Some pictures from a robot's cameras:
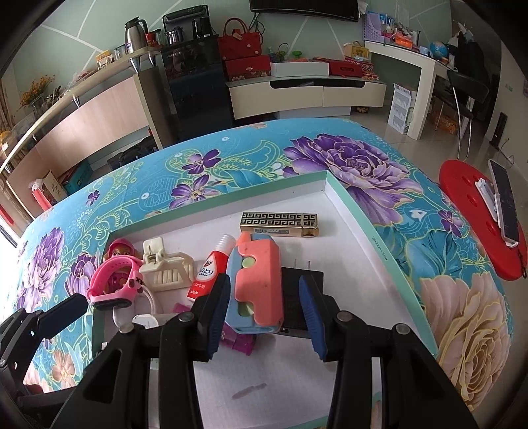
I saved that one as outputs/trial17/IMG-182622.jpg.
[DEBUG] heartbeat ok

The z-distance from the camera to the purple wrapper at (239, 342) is 5.5 in.
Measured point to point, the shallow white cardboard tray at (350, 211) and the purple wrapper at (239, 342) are 6.7 in apart.
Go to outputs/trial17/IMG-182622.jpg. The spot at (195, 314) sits 3.2 in from the camera.
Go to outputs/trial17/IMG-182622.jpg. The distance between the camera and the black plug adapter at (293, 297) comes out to 5.7 in.
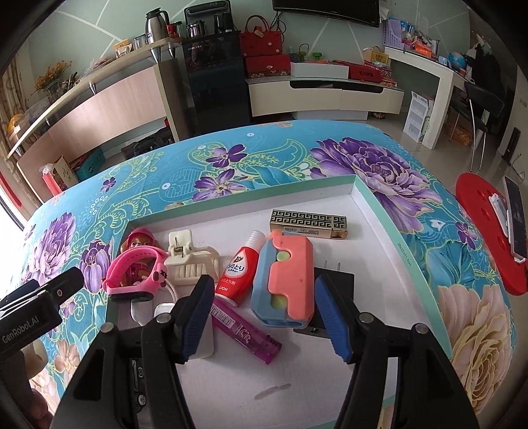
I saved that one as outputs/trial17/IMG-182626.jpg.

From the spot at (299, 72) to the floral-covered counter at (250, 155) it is 46.4 in.
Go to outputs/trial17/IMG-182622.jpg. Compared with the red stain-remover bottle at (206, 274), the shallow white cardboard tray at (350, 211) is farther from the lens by 1.4 in.
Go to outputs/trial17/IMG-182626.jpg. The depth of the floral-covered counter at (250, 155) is 12.2 in.
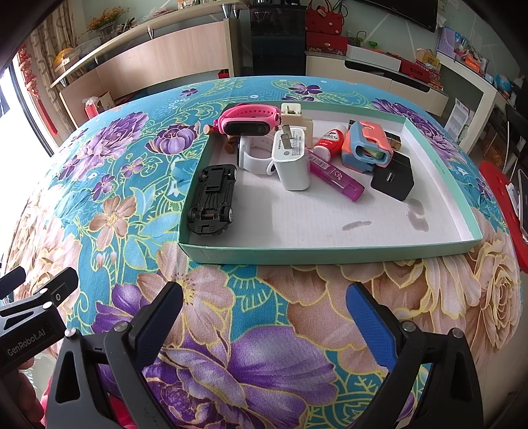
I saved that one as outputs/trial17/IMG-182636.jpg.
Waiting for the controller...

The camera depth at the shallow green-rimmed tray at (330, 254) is 5.3 in.
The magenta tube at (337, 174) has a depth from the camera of 7.3 in.
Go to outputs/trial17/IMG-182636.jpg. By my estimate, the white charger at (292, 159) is 6.0 in from the camera.
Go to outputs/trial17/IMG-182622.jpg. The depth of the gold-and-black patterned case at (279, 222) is 8.1 in.
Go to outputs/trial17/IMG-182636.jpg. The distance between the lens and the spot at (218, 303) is 5.5 in.
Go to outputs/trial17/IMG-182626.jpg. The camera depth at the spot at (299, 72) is 40.6 in.
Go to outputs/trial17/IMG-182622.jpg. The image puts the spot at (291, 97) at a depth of 45.0 in.
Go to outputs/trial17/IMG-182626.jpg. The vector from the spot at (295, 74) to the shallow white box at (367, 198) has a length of 50.8 in.
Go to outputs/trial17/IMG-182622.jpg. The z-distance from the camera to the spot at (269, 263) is 5.8 in.
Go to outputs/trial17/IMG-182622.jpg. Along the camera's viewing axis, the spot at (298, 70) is 41.3 in out.
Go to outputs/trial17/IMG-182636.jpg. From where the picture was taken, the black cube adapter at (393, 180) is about 6.6 in away.
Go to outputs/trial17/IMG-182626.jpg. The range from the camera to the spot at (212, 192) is 10.6 in.
